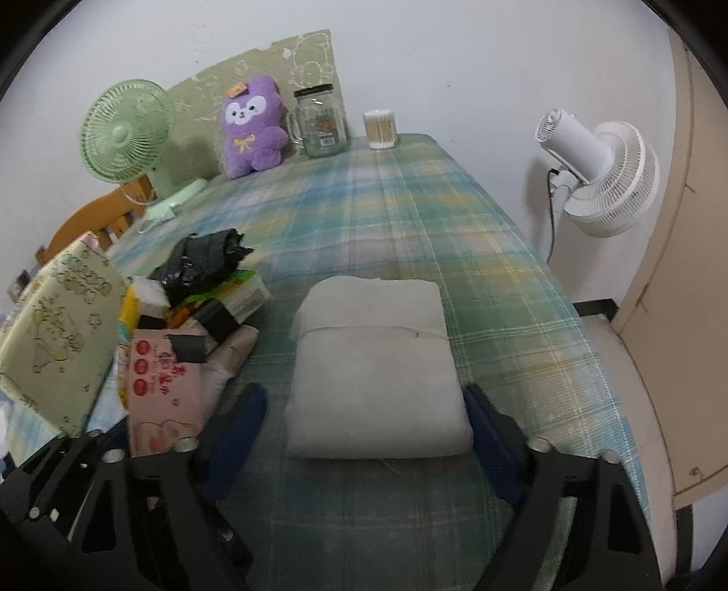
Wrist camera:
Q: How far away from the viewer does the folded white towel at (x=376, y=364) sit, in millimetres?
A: That's 109 millimetres.
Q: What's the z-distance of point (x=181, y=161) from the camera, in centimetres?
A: That's 52.3 centimetres.
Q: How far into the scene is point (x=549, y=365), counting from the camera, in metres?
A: I'd estimate 0.117 metres.
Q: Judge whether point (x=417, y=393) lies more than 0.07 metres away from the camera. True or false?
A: True
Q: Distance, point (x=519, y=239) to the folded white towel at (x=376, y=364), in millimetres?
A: About 165 millimetres, straight-line.
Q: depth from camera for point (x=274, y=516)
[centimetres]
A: Close to 9.1 centimetres.
